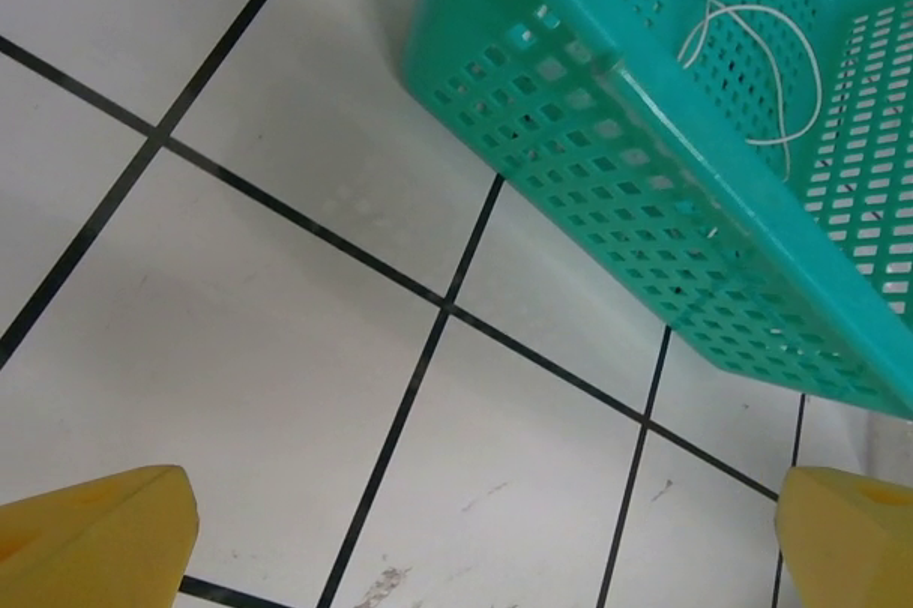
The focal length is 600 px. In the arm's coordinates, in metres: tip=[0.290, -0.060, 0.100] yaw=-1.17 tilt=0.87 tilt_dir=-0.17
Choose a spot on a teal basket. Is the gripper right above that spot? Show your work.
Teal basket: at (813, 282)
Where the gripper would land: (309, 461)
Offset right in the image ~ 0.075 m
Offset up in the image ~ 0.041 m
Image right, in the arm's axes = (cos(yaw), sin(yaw)) = (cos(-1.17), sin(-1.17)) = (0.390, -0.921)
Image up, in the arm's axes = (-sin(yaw), cos(yaw)) = (0.921, 0.390)
Move = offset right * image right + offset up * image up = 0.075 * (0.390, -0.921) + 0.041 * (0.921, 0.390) = (0.067, -0.053) m
Goal = tip + move = (0.290, -0.060) + (0.067, -0.053) = (0.357, -0.113) m
Distance to move = sqrt(0.067**2 + (-0.053)**2) = 0.085 m
Lined up (within 0.02 m)? 0.085 >= 0.02, so no
